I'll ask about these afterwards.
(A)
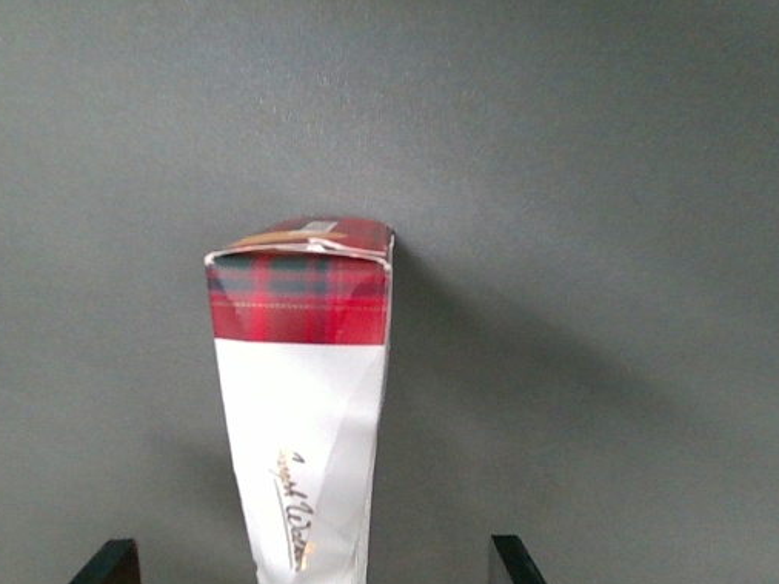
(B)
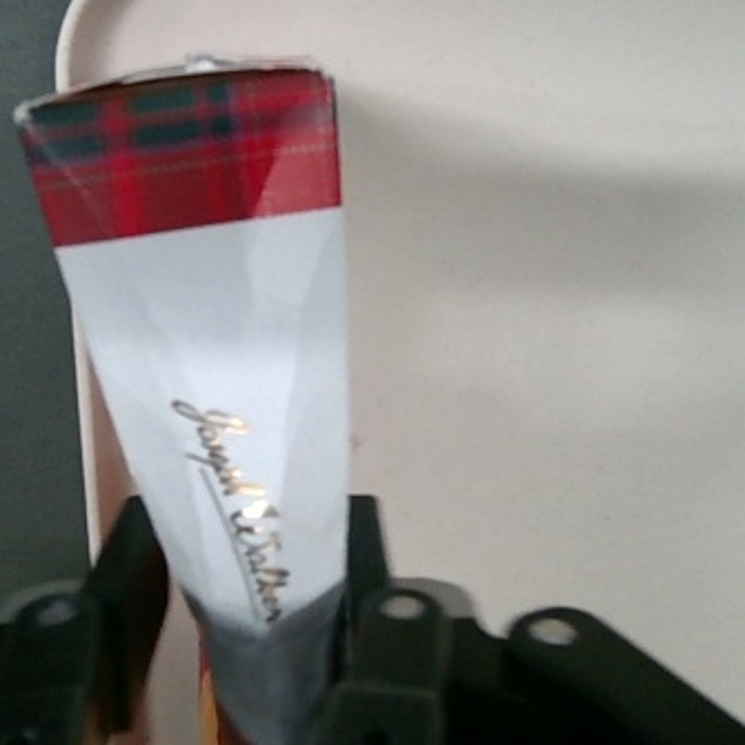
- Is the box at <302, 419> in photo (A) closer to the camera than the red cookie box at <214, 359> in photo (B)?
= No.
